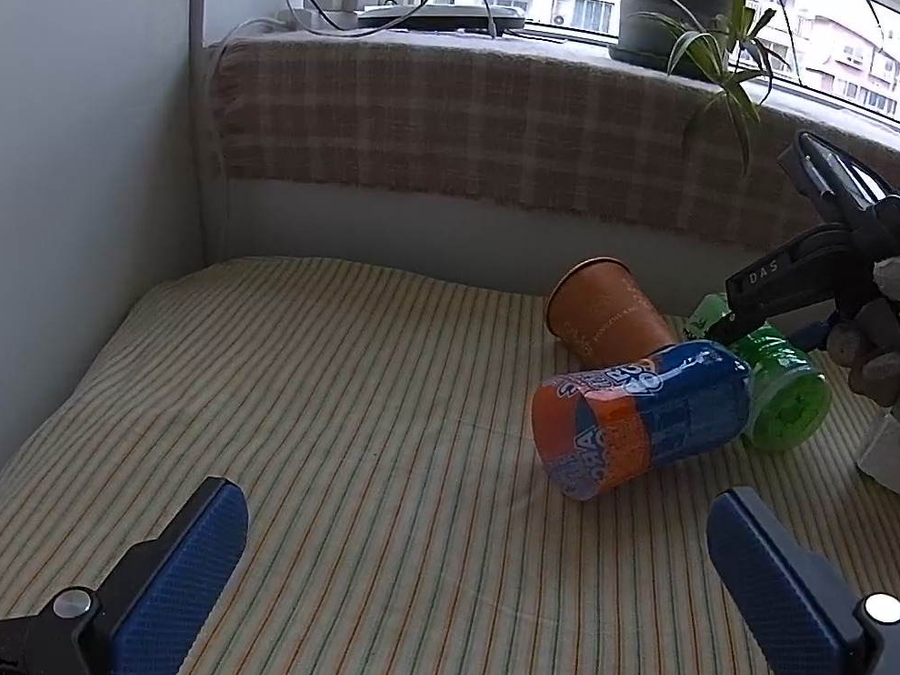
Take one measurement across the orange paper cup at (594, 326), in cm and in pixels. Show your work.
Real size ≈ 6.1 cm
Edges: (567, 346), (642, 292)
Size in pixels = √((642 - 567)² + (346 - 292)²) = 92 px
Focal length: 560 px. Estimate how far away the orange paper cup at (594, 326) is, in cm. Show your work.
Depth = focal length × real size / size in pixels = 560 × 6.1 / 92 = 37.1 cm
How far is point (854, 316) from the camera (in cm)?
24.1
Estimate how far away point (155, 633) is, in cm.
6.6
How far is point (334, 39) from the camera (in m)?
0.43
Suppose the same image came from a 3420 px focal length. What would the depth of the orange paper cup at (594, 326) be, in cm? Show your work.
Depth = focal length × real size / size in pixels = 3420 × 6.1 / 92 = 226.8 cm
